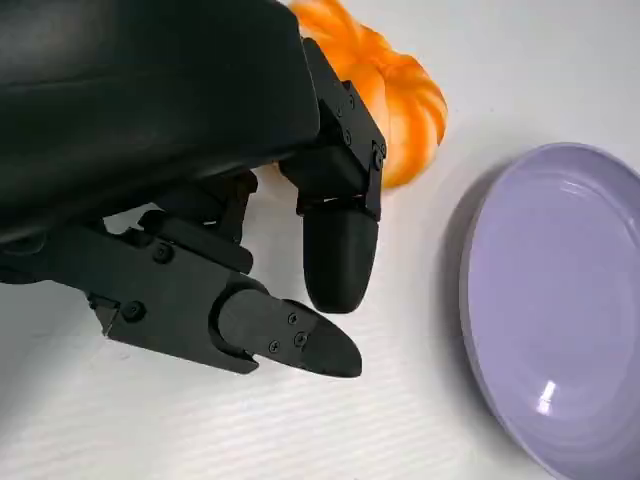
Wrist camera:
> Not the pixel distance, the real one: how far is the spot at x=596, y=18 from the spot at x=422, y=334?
29.5 cm
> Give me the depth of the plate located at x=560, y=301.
24.8 cm
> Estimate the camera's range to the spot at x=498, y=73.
26.2 cm
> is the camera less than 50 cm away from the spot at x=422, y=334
Yes
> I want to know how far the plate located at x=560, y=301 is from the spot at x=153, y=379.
23.8 cm
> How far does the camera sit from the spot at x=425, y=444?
20.6 cm
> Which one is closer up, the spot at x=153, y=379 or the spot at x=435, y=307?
The spot at x=153, y=379
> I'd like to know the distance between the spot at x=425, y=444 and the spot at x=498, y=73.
23.6 cm
